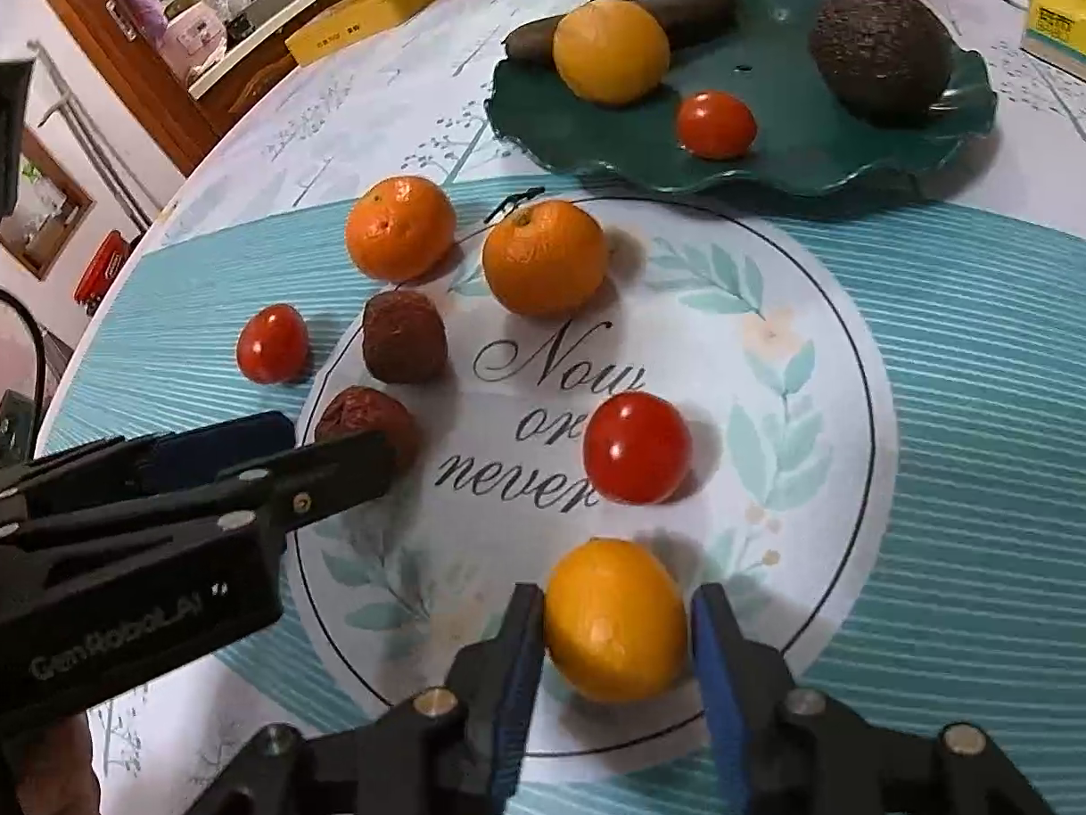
If the red tomato near (637,436) rolls and bumps the dark rough avocado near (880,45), does the dark rough avocado get pushed left or right as the camera sees it?
a) left b) right
Answer:
b
From the camera's view, to catch the dark rough avocado before it topples sideways into the red tomato near (637,436), put the support on its right or left side?
a) left b) right
Answer:
a
